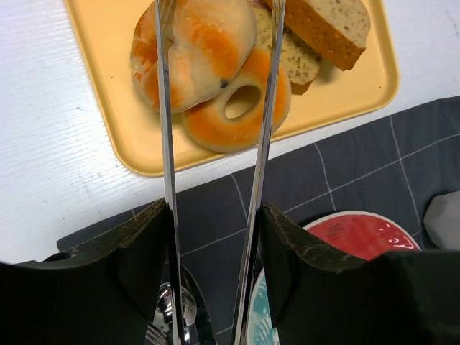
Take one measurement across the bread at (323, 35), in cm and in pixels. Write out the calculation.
Actual size ≈ 6.6 cm
Endpoints: (297, 35), (367, 35)
Apparent size = 367 − 297 = 70 px
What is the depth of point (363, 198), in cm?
31.2
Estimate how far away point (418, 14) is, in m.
0.325
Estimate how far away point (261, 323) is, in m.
0.270
